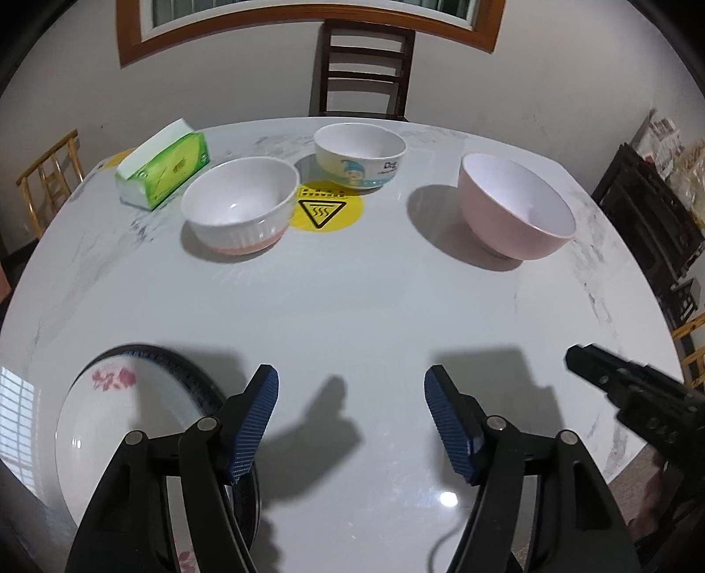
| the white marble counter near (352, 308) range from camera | 23 centimeters |
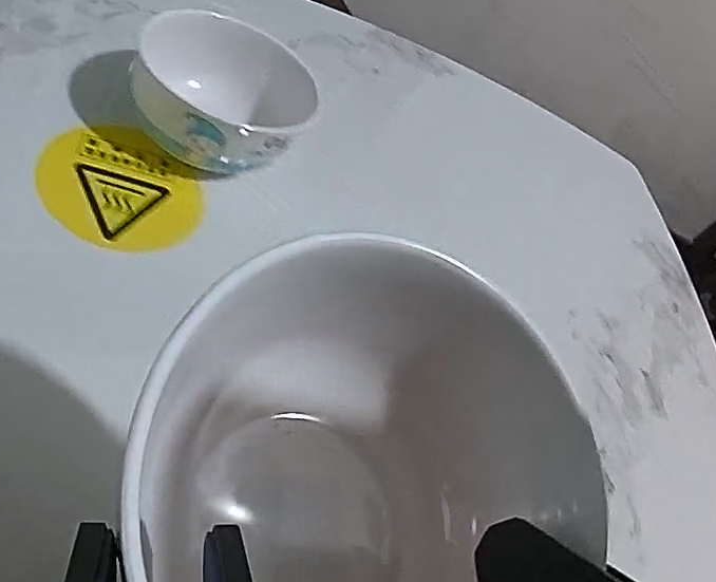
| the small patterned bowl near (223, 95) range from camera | 42 centimeters |
